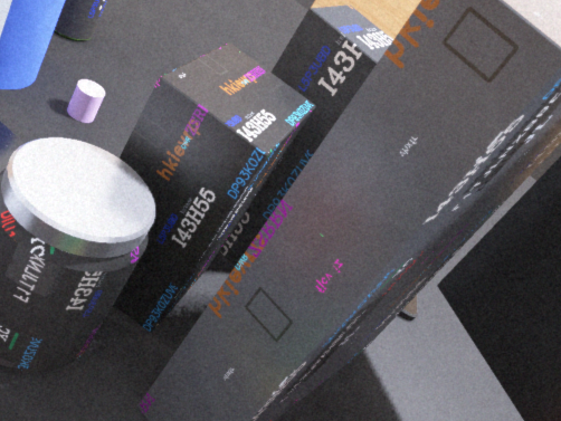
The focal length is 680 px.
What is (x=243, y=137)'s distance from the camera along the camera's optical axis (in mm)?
371

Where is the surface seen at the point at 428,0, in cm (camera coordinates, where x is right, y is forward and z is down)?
(5.6, 25.9, -7.9)

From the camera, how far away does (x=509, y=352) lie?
477 mm

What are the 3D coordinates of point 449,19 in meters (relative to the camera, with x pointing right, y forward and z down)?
(0.063, 0.256, -0.071)

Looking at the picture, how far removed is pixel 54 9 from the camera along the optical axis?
1.789 feet

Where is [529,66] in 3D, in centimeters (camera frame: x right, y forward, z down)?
(8.8, 24.3, -5.1)

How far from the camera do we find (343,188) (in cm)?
29.5

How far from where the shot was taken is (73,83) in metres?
0.626

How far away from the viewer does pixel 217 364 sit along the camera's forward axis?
35.8 cm

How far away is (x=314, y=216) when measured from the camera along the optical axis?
30.6cm

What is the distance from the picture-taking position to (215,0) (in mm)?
970

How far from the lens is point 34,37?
548 mm
